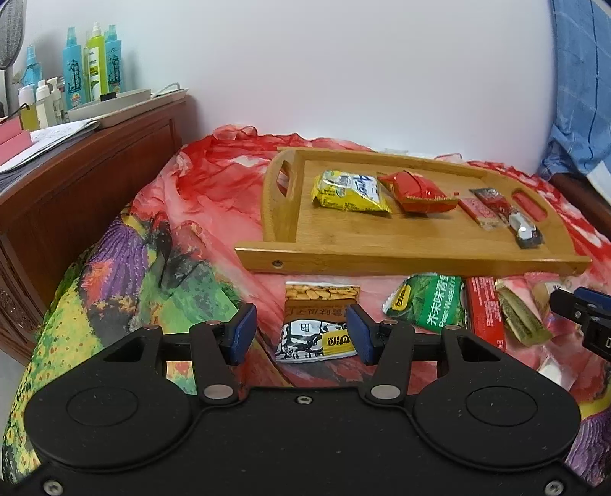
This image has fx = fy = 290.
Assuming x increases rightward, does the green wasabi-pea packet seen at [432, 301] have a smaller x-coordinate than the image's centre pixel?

No

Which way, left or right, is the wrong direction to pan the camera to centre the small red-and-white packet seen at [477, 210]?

Left

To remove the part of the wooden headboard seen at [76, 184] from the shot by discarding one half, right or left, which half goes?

Left

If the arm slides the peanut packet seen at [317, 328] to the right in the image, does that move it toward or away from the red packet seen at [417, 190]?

Toward

